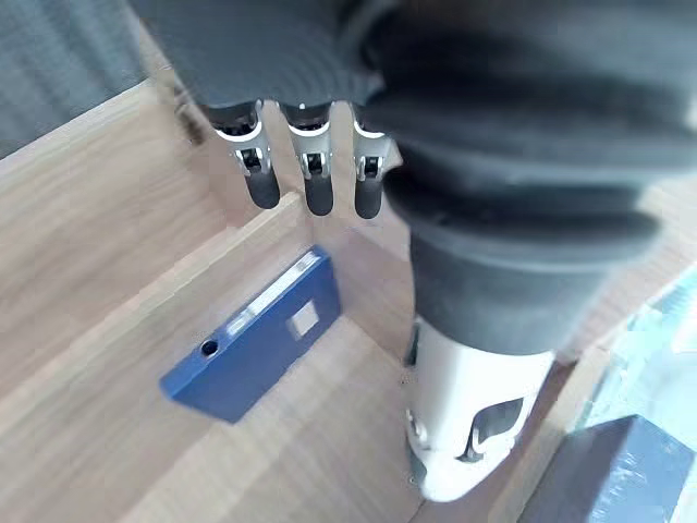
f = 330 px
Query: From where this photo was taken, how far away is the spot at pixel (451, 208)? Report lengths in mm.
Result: 96 millimetres.
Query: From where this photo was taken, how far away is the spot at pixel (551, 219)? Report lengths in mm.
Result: 88 millimetres.
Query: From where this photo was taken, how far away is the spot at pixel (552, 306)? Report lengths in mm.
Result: 105 millimetres.
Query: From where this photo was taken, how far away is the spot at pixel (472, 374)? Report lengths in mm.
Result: 129 millimetres.
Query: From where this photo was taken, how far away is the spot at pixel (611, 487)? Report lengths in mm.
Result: 171 millimetres.
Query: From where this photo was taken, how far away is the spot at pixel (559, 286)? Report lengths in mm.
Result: 99 millimetres.
